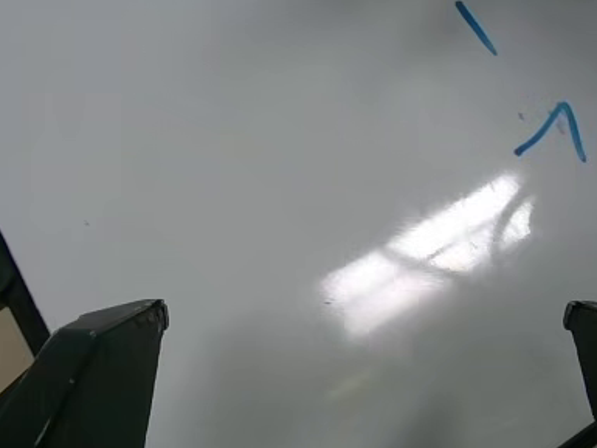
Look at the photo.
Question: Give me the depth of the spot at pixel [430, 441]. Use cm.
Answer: I'd say 12.8cm.

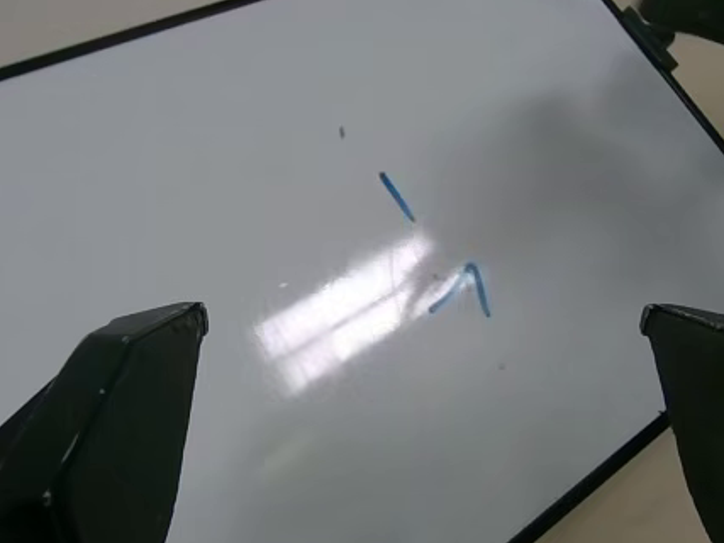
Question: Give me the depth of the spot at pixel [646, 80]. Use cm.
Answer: I'd say 28.3cm.

